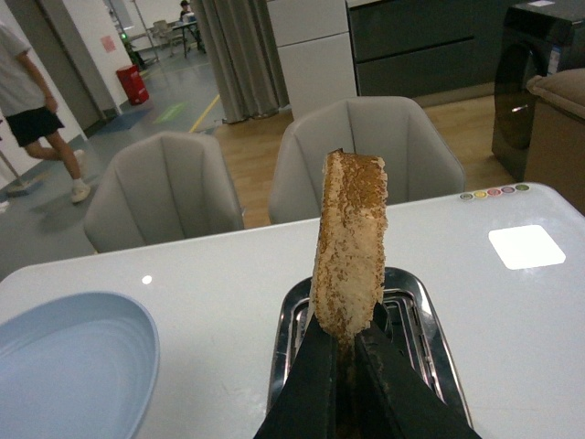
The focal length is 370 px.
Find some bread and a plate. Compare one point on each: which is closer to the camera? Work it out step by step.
Bread: at (348, 272), depth ≈ 9.0 cm
Plate: at (79, 354), depth ≈ 30.0 cm
Comparison: 9.0 < 30.0
Answer: bread
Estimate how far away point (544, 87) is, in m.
1.384
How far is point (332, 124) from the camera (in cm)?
93.6
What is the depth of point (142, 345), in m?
0.285
